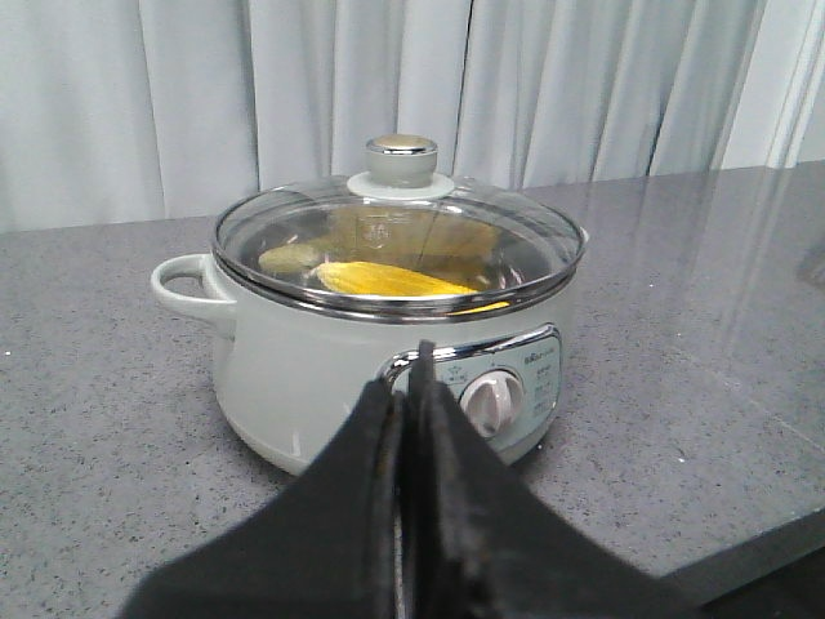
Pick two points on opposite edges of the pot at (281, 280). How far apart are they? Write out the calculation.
True span ≈ 22.5 cm
Opposite edges: (181, 313), (572, 292)
Span in pixels = √((572 − 181)² + (313 − 292)²) = 392 px
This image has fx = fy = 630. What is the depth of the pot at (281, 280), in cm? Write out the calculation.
Depth = focal length × true span ÷ span in pixels = 630 × 22.5 ÷ 392 = 36.2 cm
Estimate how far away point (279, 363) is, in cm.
34.6
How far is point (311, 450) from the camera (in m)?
0.356
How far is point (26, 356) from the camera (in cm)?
50.7
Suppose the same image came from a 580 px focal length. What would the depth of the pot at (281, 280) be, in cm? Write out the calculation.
Depth = focal length × true span ÷ span in pixels = 580 × 22.5 ÷ 392 = 33.3 cm
